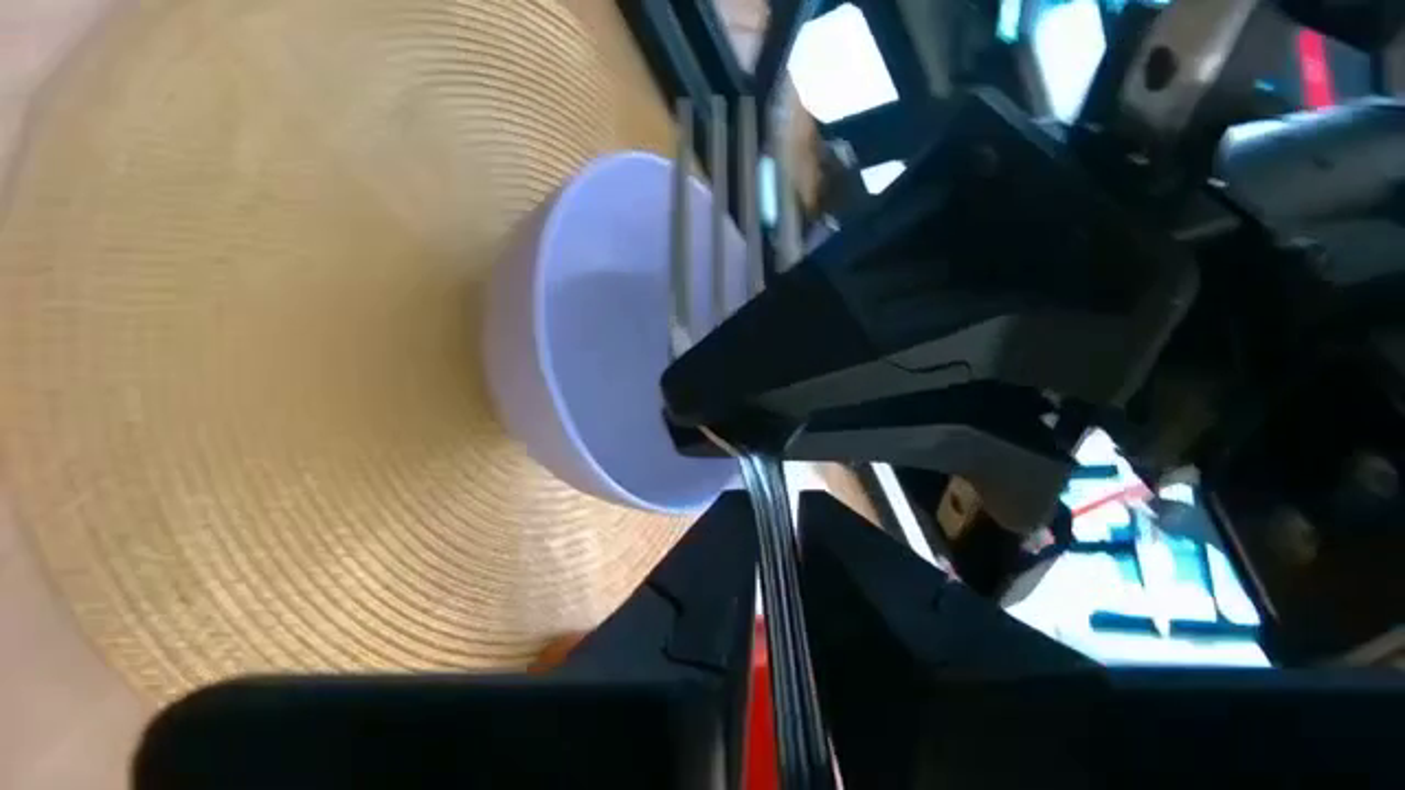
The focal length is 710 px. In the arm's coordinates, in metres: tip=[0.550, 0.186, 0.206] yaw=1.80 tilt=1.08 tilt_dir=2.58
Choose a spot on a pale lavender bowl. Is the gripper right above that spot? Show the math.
Pale lavender bowl: pixel (576, 330)
Spot straight below the gripper: (251, 568)
Gap right in the image ~ 0.117 m
Gap up in the image ~ 0.119 m
Image right, in the arm's axes = (cos(yaw), sin(yaw)) = (cos(1.80), sin(1.80)) = (-0.227, 0.974)
Image up, in the arm's axes = (-sin(yaw), cos(yaw)) = (-0.974, -0.227)
Move = gap right * image right + gap up * image up = 0.117 * (-0.227, 0.974) + 0.119 * (-0.974, -0.227) = (-0.142, 0.087) m
New position = tip + move = (0.550, 0.186) + (-0.142, 0.087) = (0.408, 0.273) m
Distance to move = sqrt((-0.142)**2 + 0.087**2) = 0.167 m
Lined up (within 0.02 m)? 0.167 >= 0.02, so no
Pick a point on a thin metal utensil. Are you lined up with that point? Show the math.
Thin metal utensil: pixel (760, 475)
Spot straight below the gripper: (251, 568)
Gap right in the image ~ -0.002 m
Gap up in the image ~ 0.007 m
Image right, in the arm's axes = (cos(yaw), sin(yaw)) = (cos(1.80), sin(1.80)) = (-0.227, 0.974)
Image up, in the arm's axes = (-sin(yaw), cos(yaw)) = (-0.974, -0.227)
Move = gap right * image right + gap up * image up = -0.002 * (-0.227, 0.974) + 0.007 * (-0.974, -0.227) = (-0.006, -0.004) m
New position = tip + move = (0.550, 0.186) + (-0.006, -0.004) = (0.544, 0.182) m
Distance to move = sqrt((-0.006)**2 + (-0.004)**2) = 0.007 m
Lined up (within 0.02 m)? 0.007 < 0.02, so yes
